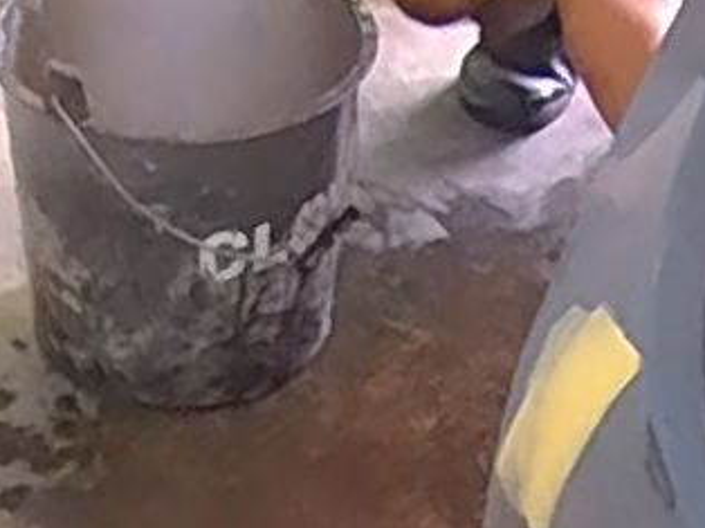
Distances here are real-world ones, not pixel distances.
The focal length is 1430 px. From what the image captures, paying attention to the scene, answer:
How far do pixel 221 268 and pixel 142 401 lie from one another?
159 mm

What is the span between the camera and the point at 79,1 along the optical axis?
3.860ft

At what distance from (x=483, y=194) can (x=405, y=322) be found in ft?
0.699

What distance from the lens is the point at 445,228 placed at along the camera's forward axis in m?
1.411

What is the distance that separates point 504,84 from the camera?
153.6 centimetres

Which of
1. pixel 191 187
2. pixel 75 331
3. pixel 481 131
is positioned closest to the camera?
pixel 191 187

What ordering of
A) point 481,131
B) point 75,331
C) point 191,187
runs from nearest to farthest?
point 191,187 < point 75,331 < point 481,131

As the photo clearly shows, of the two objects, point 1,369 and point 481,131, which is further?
point 481,131

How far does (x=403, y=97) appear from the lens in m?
1.601

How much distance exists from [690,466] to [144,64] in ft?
2.896

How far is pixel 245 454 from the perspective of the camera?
1.168 m

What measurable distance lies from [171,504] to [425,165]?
520mm

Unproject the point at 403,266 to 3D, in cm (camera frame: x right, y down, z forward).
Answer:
(4.7, 0.2, 135.3)

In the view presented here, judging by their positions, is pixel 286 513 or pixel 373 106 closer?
pixel 286 513

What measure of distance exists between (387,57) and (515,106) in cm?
17.1

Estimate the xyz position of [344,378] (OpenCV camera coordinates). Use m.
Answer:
(-0.007, 0.100, 1.245)

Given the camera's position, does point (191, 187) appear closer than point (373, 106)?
Yes

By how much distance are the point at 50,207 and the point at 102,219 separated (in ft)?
0.182

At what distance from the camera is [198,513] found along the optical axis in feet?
3.659

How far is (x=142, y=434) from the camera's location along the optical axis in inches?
45.88

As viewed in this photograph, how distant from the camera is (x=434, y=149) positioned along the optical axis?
151.3 cm

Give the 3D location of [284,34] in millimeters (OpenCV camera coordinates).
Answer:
(-57, -188, 1184)

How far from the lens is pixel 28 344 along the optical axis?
4.040 ft
